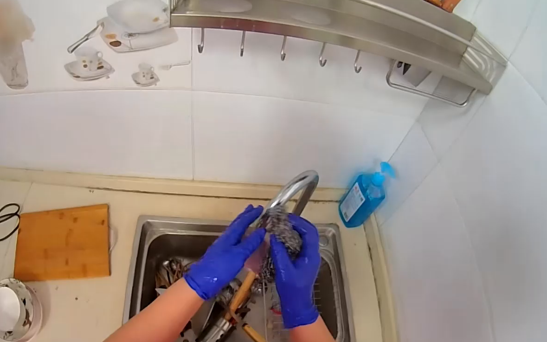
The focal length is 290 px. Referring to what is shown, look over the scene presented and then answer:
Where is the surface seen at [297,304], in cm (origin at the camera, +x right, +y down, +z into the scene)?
(3.7, 18.7, 37.1)

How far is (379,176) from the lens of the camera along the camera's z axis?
0.760 meters

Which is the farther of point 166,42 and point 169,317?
point 166,42

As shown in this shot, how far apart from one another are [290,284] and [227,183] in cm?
53.2

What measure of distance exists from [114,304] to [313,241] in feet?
1.854

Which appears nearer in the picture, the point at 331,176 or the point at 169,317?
the point at 169,317

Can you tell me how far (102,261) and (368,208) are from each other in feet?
2.556

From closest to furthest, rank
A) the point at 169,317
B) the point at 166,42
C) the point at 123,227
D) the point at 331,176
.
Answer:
the point at 169,317 → the point at 166,42 → the point at 123,227 → the point at 331,176

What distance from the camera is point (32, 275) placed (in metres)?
0.560

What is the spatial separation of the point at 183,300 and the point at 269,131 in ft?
1.561

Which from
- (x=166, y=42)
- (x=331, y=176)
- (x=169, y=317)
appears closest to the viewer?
(x=169, y=317)

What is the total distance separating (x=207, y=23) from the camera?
1.066 feet

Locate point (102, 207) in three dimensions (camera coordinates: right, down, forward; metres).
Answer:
(-0.505, 0.110, 0.739)

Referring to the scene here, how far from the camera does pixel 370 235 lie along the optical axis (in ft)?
2.861

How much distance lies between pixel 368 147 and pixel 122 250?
746 mm

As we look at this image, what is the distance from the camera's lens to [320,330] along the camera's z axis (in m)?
0.369

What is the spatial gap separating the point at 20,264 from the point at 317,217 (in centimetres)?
98.4

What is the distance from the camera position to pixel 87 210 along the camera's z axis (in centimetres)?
72.1

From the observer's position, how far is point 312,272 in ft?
1.250

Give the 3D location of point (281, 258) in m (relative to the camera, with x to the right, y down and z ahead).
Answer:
(0.013, 0.120, 0.382)

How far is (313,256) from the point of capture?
386 mm

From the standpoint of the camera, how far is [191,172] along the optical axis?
802 millimetres
